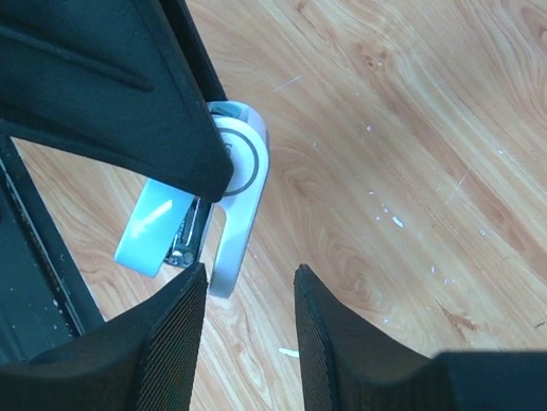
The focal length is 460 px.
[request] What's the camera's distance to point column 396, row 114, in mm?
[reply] roughly 328 mm
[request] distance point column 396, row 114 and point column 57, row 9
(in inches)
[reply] roughly 10.2 in
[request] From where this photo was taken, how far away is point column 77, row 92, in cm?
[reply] roughly 12.0 cm
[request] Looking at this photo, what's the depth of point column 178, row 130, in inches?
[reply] roughly 4.9 in
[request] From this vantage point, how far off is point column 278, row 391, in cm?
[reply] roughly 29.6 cm
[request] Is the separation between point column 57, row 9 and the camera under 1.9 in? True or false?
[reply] false
